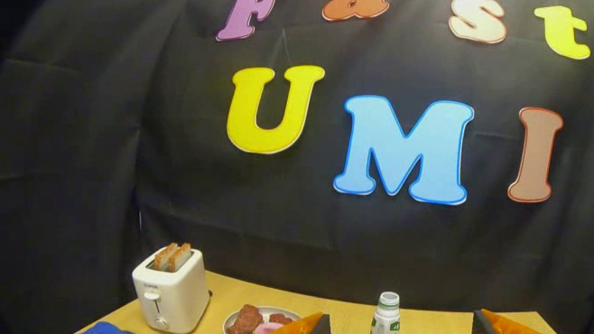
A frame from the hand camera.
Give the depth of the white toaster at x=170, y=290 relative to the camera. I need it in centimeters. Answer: 53.7 cm.
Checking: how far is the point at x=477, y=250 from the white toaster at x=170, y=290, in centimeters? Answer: 77.7 cm.
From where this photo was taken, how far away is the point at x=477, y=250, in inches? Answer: 25.8 in.
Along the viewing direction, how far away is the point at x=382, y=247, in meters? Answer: 0.759 m.
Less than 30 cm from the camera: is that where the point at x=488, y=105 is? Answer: No.
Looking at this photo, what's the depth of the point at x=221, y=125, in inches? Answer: 38.9 in.
